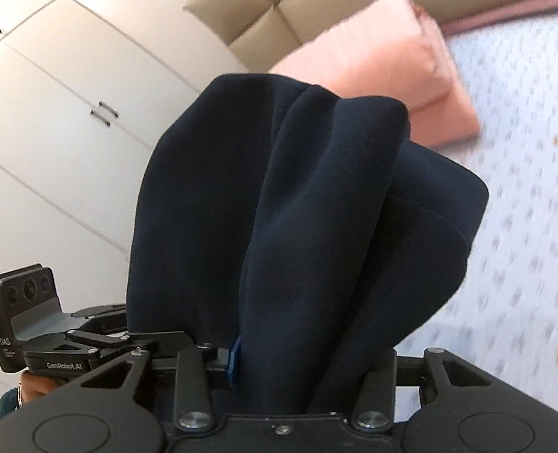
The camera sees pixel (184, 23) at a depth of 128.1 centimetres.
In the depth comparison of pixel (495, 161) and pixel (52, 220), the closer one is pixel (495, 161).
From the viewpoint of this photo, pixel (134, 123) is 131.2 centimetres away.
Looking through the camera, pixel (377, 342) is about 7.6 centimetres away.
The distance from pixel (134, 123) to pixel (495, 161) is 145.7 centimetres.
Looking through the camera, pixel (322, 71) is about 52.5 centimetres away.
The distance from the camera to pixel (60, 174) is 104.4 centimetres.
